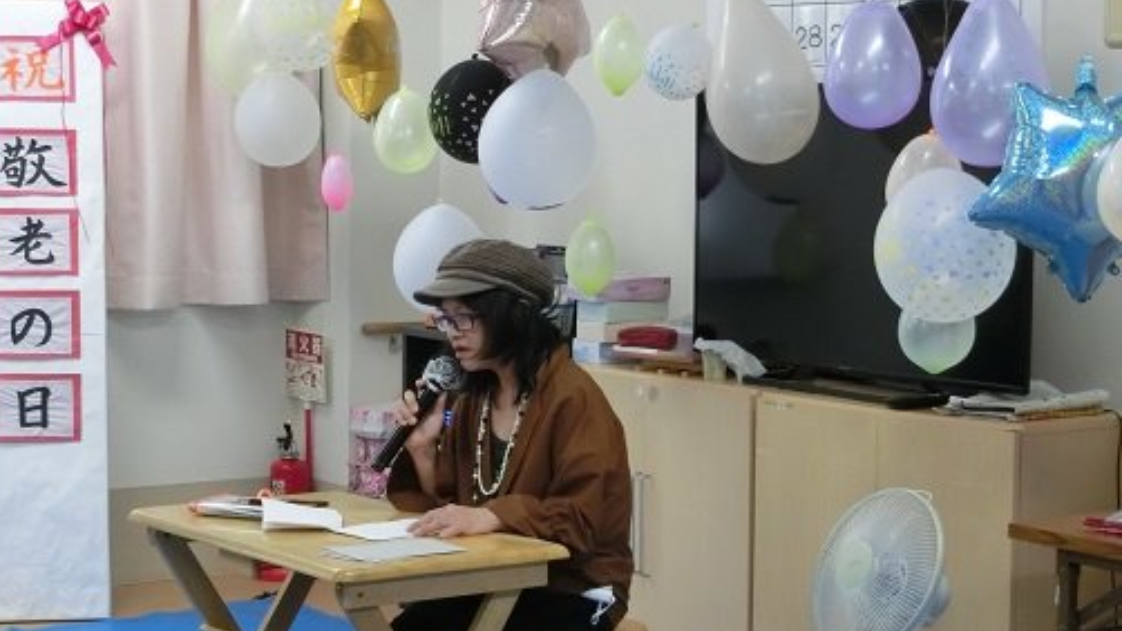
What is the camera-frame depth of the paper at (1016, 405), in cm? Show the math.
Edge pixels: (943, 409), (1107, 390)
True size across the view ~ 35.6 cm
Apparent size = sqrt((1107 - 943)**2 + (409 - 390)**2) = 165 px
Focal length ~ 2600 px
Depth = focal length * true size / apparent size = 2600 * 35.6 / 165 = 561.0 cm
